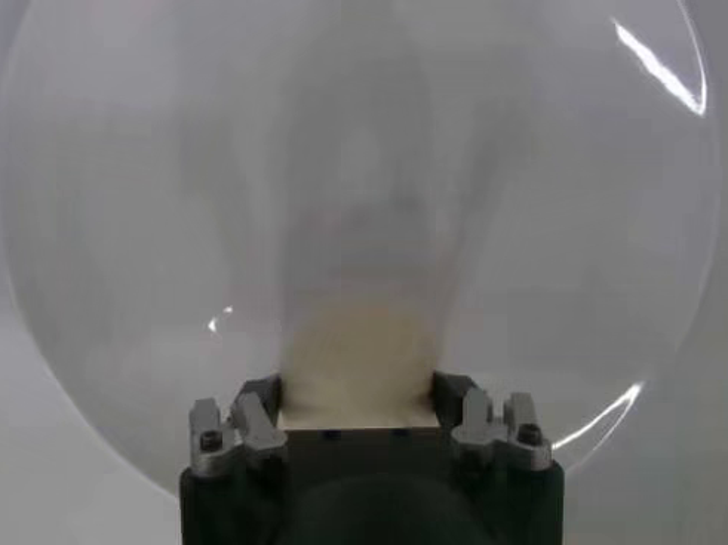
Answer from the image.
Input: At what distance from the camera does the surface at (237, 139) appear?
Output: Approximately 0.230 meters.
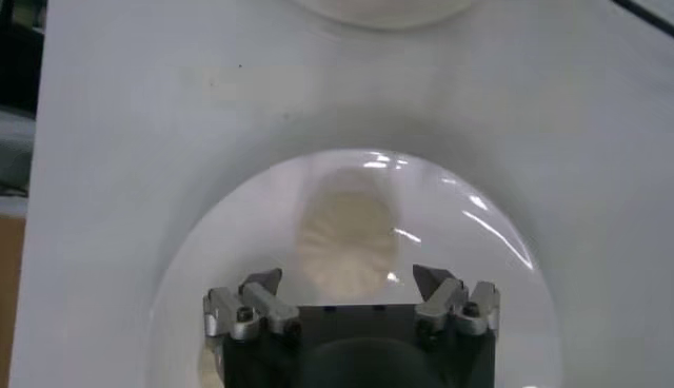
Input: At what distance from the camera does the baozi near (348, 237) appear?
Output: Approximately 0.291 meters.
